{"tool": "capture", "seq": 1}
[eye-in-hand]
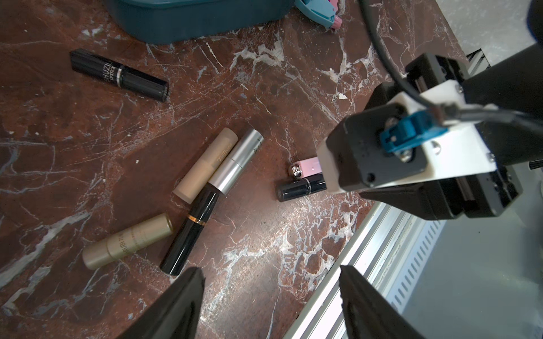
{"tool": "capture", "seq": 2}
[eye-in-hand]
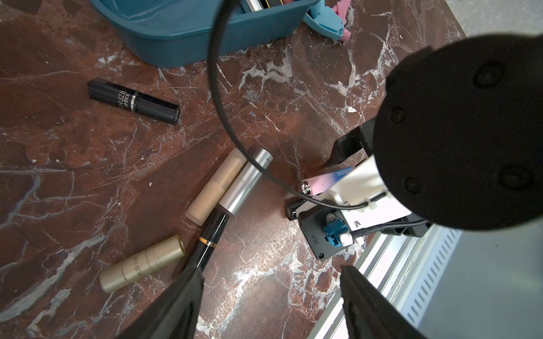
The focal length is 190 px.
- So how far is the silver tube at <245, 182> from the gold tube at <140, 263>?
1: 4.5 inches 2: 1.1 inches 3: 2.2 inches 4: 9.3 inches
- 1
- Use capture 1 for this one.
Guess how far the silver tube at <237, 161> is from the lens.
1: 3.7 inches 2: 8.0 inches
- 2
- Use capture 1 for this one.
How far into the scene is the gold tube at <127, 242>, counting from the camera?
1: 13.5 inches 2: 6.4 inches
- 2
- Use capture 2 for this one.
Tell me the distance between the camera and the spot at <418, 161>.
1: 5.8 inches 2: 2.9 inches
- 2
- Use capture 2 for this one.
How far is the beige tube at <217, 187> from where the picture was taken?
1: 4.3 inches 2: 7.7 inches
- 2
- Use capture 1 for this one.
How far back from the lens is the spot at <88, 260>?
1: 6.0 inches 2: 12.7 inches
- 1
